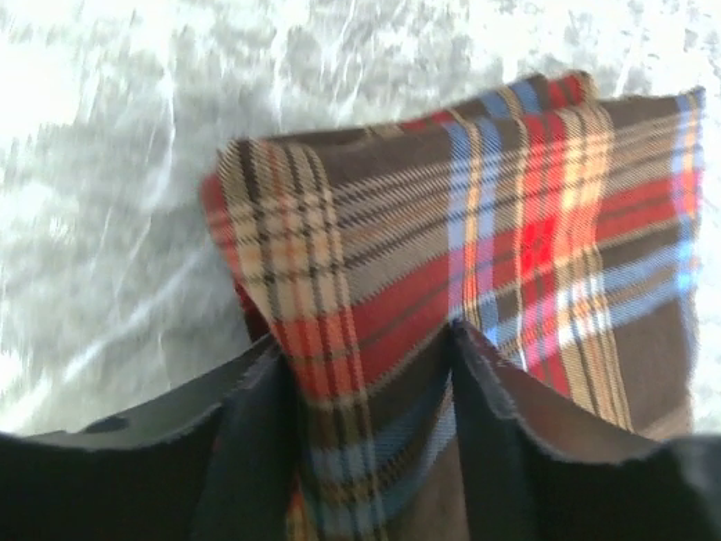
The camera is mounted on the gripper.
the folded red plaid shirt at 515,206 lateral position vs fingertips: right: 4.1 centimeters
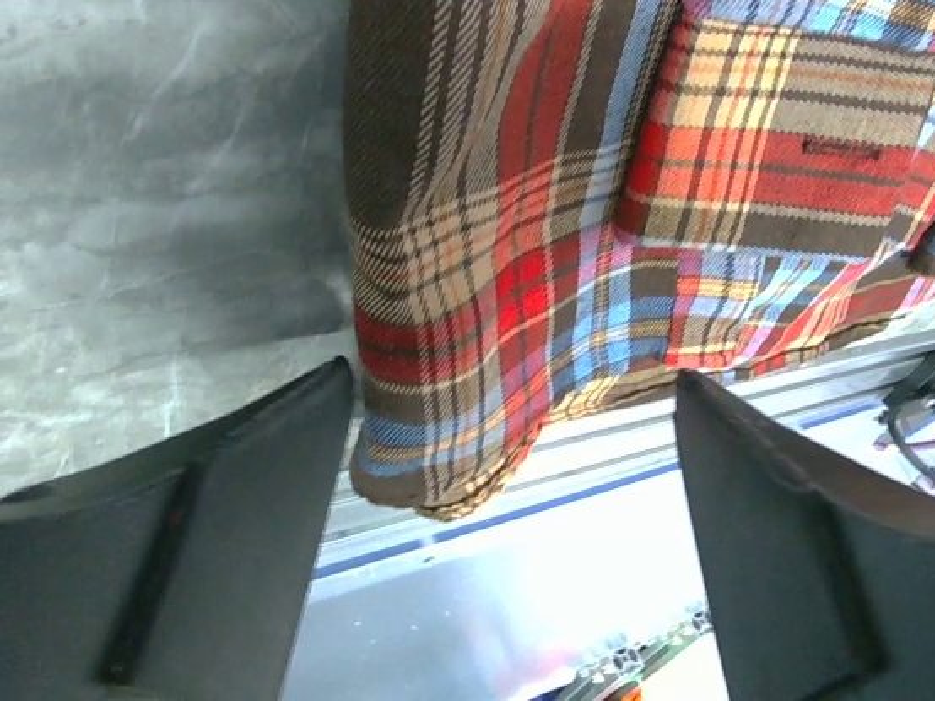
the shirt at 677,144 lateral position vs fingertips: right: 3.5 centimeters
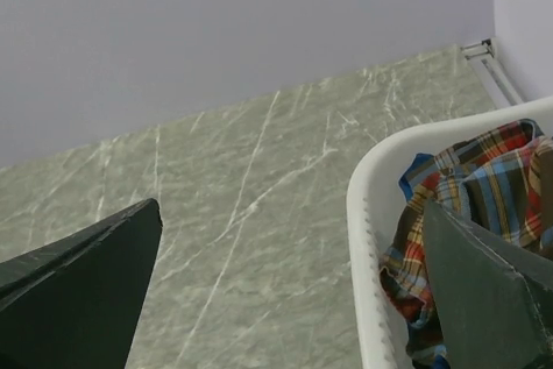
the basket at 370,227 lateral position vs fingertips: right: 6.0 centimeters
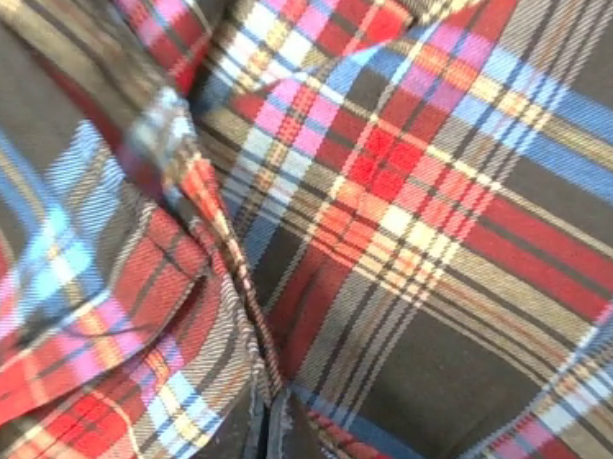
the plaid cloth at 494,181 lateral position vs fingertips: right: 5.9 centimeters
